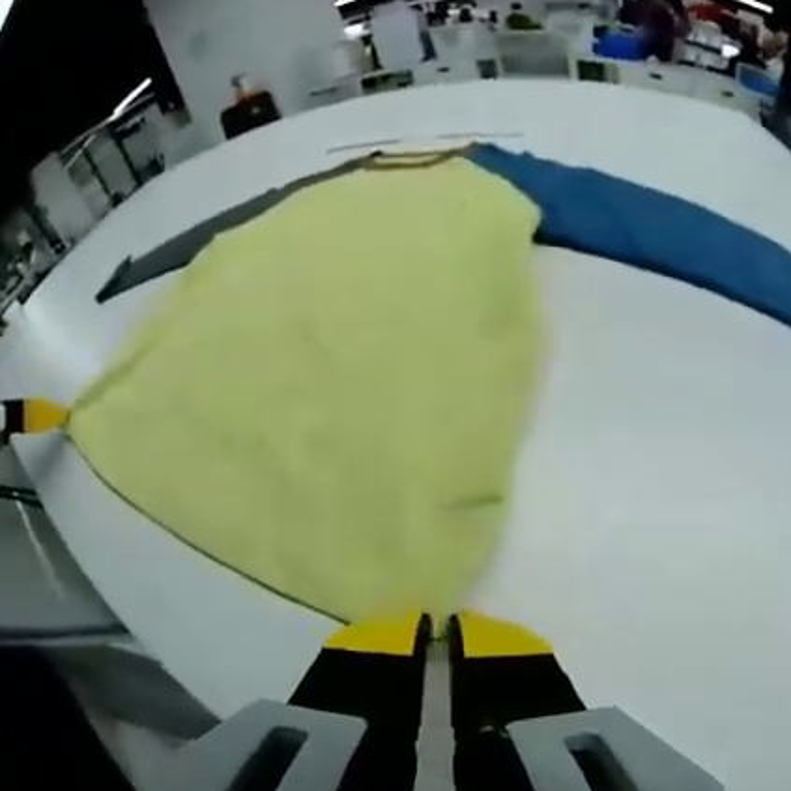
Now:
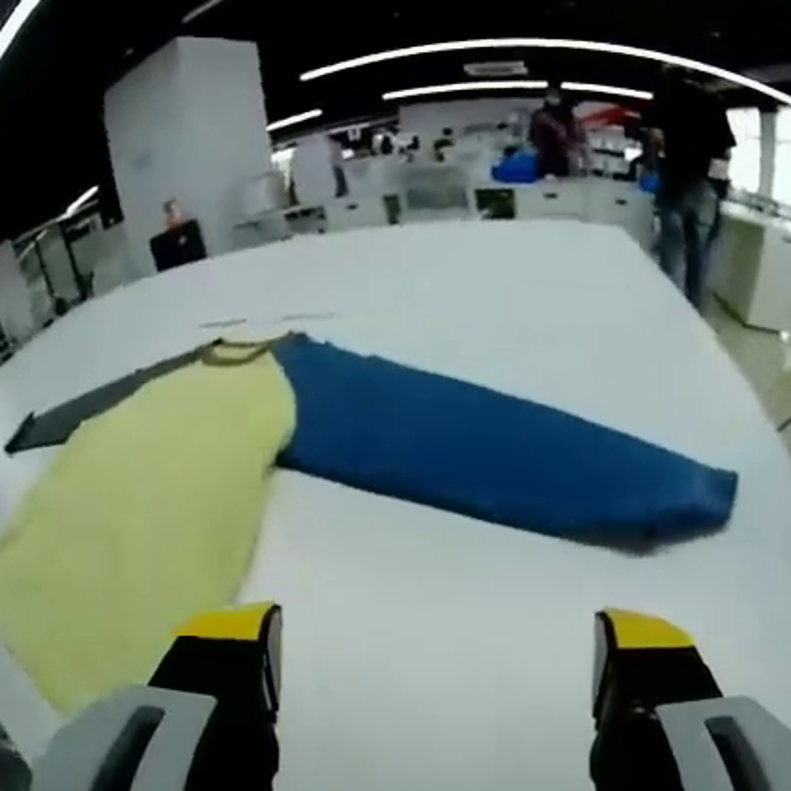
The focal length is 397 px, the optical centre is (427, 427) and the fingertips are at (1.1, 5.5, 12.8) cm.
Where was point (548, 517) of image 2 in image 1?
out of view
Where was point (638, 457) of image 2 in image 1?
out of view
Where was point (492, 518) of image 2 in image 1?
[758, 309]
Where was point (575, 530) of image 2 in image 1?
out of view
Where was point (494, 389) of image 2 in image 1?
[714, 212]
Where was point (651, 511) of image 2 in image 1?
out of view
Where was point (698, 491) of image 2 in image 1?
out of view
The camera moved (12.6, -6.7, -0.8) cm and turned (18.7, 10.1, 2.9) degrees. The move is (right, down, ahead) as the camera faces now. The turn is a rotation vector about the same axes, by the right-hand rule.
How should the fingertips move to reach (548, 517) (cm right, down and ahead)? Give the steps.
Match in image 1: out of view, so can't triangulate
Depth by eye ~ 20.8 cm
Right of the camera ~ 6.7 cm
Down from the camera ~ 4.9 cm
From the fingertips = (right, down, depth) - fingertips = (6.7, 4.9, 20.8) - (1.1, 5.5, 12.8) = (5.6, -0.6, 8.0) cm
Between the fingers? no
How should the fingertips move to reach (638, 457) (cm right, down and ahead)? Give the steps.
Match in image 1: out of view, so can't triangulate
Depth by eye ~ 23.3 cm
Right of the camera ~ 13.8 cm
Down from the camera ~ 1.9 cm
From the fingertips = (right, down, depth) - fingertips = (13.8, 1.9, 23.3) - (1.1, 5.5, 12.8) = (12.7, -3.6, 10.5) cm
Between the fingers? no
